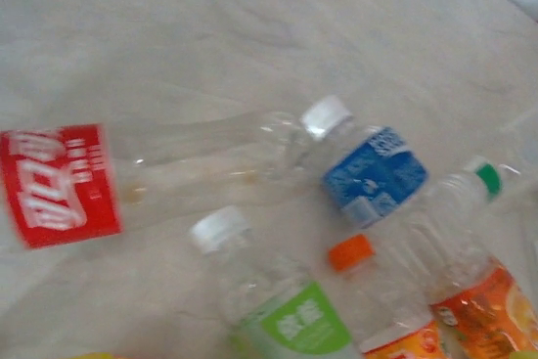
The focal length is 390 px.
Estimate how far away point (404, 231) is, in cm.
25.6
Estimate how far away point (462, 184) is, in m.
0.29
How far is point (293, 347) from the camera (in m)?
0.20
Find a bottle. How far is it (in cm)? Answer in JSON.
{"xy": [74, 180], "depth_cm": 18.2}
